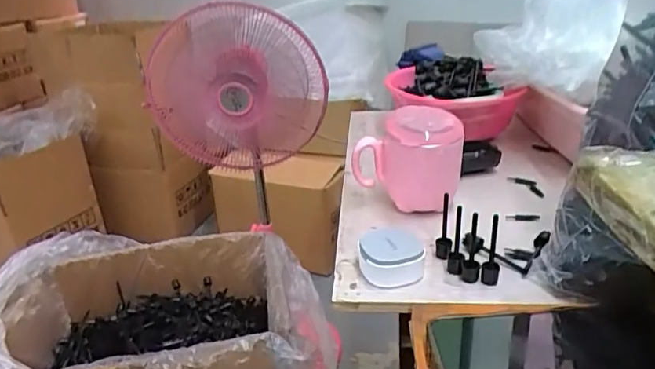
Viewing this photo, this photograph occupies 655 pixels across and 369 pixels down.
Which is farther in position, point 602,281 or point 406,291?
point 406,291

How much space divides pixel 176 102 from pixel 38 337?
0.53 metres

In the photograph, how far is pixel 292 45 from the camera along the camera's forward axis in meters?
1.00

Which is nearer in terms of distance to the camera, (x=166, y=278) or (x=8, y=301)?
(x=8, y=301)

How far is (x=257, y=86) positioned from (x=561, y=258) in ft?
2.23

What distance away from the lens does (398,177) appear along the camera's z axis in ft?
1.88

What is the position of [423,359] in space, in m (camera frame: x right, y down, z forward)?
(0.067, 0.121, 0.374)

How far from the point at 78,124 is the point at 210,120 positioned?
2.596ft

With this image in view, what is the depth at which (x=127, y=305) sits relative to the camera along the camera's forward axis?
1.08 metres

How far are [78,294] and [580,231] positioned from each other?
3.123ft

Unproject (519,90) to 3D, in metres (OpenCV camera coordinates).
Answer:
(0.239, -0.116, 0.667)

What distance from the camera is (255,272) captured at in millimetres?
1094

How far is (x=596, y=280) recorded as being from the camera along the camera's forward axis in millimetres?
412

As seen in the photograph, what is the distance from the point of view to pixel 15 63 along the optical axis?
6.902 feet

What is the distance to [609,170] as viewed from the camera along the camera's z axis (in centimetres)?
30.2

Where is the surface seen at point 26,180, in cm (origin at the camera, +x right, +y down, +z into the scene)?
(-97.5, -1.4, 173.7)

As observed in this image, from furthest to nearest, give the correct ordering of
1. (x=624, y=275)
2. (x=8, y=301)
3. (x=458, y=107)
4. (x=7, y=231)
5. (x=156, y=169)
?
1. (x=156, y=169)
2. (x=7, y=231)
3. (x=8, y=301)
4. (x=458, y=107)
5. (x=624, y=275)

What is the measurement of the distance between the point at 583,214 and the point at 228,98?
71.9 centimetres

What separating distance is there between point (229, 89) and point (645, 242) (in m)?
0.83

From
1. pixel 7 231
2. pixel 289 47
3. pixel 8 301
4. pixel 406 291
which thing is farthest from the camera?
pixel 7 231

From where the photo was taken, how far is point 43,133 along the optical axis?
171.0cm

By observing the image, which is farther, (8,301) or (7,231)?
(7,231)

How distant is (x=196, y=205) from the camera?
1889mm
